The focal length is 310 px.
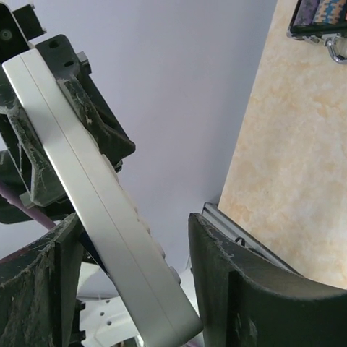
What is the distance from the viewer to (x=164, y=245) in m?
0.798

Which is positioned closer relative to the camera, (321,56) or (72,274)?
(72,274)

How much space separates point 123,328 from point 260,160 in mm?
397

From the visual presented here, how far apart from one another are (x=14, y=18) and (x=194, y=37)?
1.700 feet

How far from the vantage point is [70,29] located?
593mm

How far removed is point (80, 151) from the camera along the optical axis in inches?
4.90

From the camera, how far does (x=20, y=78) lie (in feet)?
0.463

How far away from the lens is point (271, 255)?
1.854ft

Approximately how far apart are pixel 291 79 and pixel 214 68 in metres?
0.186

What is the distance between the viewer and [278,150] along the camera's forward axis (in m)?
0.596

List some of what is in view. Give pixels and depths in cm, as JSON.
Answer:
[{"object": "remote", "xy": [88, 194], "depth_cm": 11.7}]

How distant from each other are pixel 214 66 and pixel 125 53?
0.667 ft

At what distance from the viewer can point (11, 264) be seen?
8.2cm

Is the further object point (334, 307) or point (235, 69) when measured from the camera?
point (235, 69)

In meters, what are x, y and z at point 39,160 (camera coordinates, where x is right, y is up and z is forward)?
(-0.060, 0.006, 0.135)

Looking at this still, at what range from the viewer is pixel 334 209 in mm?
470

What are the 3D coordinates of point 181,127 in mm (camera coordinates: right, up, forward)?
(17, 105, 726)

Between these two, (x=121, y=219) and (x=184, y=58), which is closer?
(x=121, y=219)
